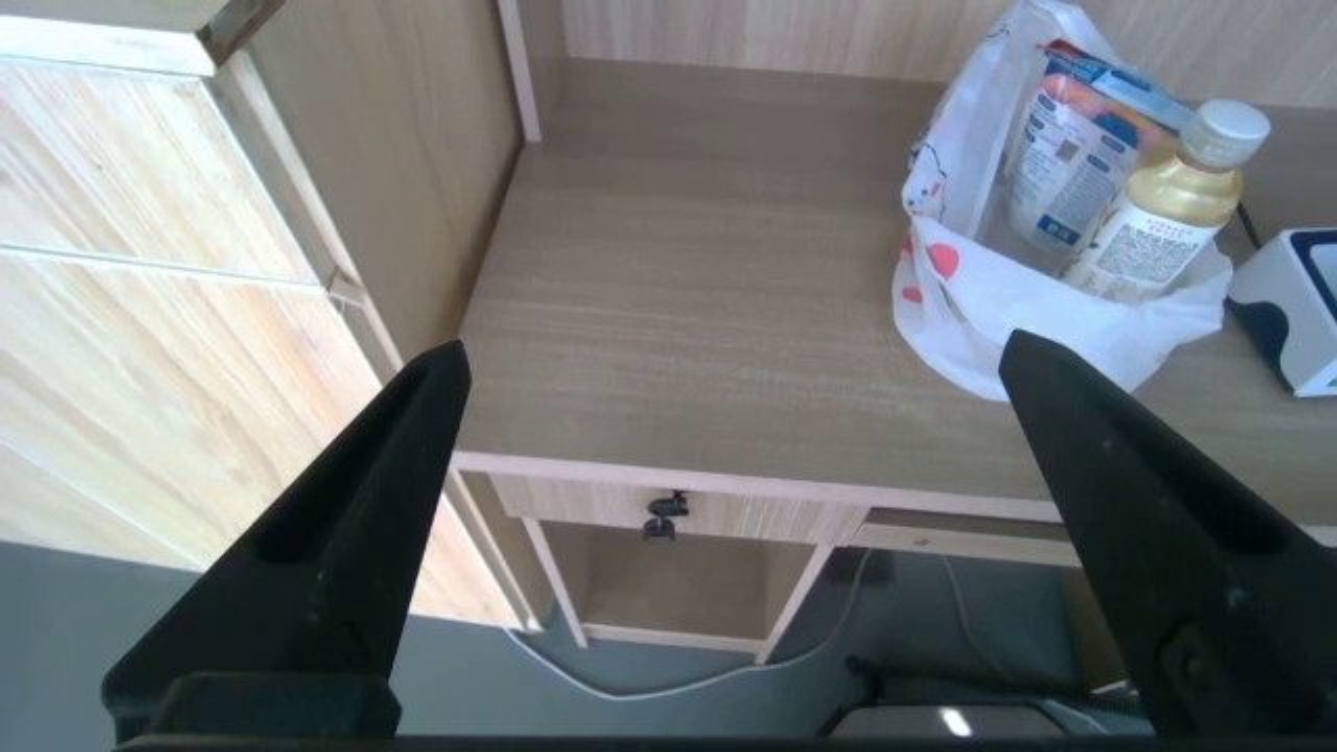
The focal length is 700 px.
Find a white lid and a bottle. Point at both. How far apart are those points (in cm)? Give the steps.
White lid: at (1227, 128), depth ~ 38.6 cm
Bottle: at (1173, 207), depth ~ 41.8 cm
Difference across the image ~ 3.7 cm
Depth difference = 41.8 - 38.6 = 3.2 cm
Total distance = sqrt(difference across the image**2 + depth difference**2) = sqrt(3.7**2 + 3.2**2) = 4.9 cm
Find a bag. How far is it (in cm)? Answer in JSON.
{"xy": [968, 295], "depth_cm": 46.5}
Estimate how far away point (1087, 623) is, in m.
1.037
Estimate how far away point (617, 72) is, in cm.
70.2
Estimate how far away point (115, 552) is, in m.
1.047
